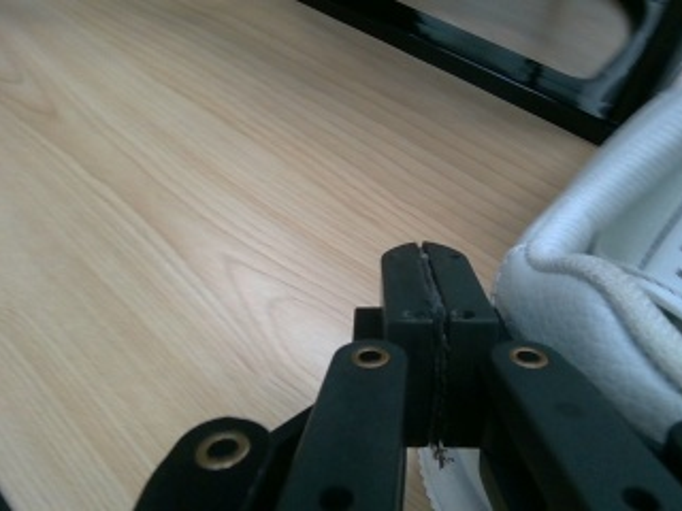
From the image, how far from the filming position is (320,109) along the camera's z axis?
0.26 metres

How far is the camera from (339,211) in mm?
214

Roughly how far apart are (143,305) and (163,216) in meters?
0.05

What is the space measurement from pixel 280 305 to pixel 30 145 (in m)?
0.16

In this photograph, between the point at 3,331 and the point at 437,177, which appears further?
the point at 437,177

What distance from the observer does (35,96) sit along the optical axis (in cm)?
26.7

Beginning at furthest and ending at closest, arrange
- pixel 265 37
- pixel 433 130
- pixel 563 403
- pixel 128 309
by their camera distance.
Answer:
pixel 265 37, pixel 433 130, pixel 128 309, pixel 563 403

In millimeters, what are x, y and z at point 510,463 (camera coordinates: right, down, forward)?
(25, 30, 65)

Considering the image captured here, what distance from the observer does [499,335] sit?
0.08 metres

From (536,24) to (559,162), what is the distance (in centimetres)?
13.9

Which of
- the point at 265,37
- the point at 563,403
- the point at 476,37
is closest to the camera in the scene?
the point at 563,403

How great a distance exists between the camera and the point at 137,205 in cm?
21.9

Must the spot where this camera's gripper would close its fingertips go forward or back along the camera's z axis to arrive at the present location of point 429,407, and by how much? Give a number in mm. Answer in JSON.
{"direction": "back", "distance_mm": 33}

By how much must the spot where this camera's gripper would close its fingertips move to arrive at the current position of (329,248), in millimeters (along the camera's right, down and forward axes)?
(-23, -10, 91)

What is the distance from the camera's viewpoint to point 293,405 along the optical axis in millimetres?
163

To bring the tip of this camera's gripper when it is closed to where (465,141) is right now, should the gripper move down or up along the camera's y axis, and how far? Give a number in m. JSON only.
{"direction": "up", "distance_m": 0.066}

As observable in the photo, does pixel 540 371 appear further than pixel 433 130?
No

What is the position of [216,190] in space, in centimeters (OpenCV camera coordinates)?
(-5.8, -3.1, 22.3)

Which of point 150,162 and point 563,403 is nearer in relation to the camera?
point 563,403

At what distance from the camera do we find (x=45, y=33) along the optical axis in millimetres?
306

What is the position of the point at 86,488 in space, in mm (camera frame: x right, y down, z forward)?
(-79, 73, 152)

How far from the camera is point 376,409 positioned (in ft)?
0.20

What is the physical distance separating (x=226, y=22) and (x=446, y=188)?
197 mm

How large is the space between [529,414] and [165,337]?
15.3 cm

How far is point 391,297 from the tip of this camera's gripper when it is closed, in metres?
0.03

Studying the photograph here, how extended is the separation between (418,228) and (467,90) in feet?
0.36

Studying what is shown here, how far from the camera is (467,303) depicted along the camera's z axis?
8.0 cm
